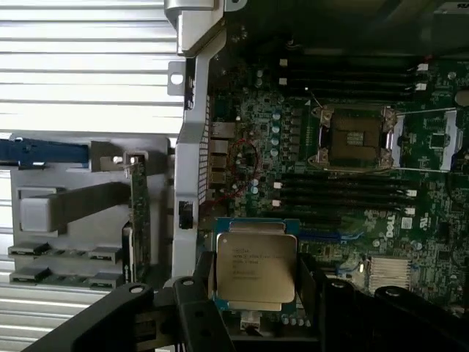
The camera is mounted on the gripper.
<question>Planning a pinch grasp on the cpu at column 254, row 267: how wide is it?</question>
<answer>Best guess: 1.5 in.</answer>
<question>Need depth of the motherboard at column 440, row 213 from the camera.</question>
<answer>It's 13.2 in away.</answer>
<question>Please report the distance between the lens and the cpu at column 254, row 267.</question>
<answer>5.4 in, roughly.</answer>
